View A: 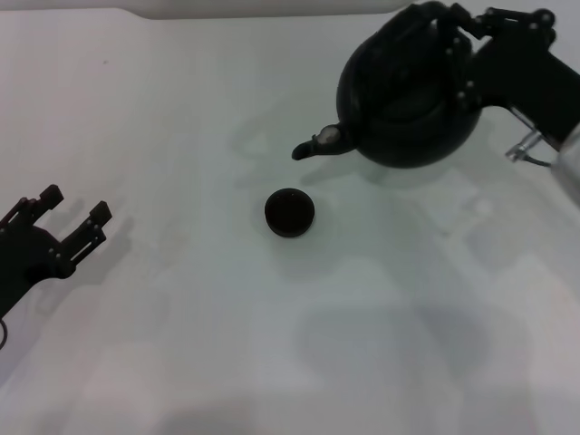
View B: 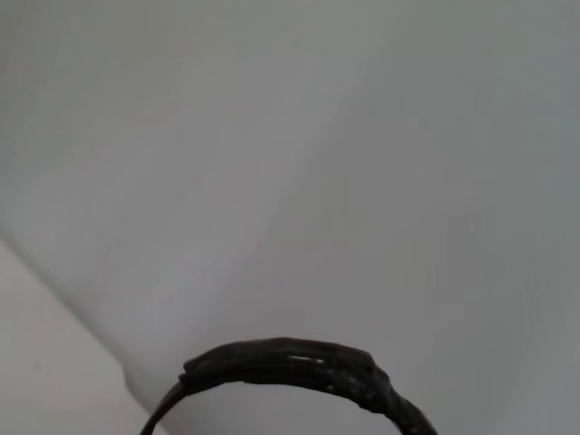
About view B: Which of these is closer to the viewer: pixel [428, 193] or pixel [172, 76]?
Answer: Pixel [428, 193]
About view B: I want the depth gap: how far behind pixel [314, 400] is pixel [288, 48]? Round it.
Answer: ~8 centimeters
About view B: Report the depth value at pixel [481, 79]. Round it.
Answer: ~46 centimeters
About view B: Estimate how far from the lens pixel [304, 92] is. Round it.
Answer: ~54 centimeters
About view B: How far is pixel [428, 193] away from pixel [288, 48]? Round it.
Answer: ~22 centimeters
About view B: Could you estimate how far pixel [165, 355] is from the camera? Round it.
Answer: ~58 centimeters
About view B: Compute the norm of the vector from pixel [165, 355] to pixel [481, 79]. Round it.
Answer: ~41 centimeters
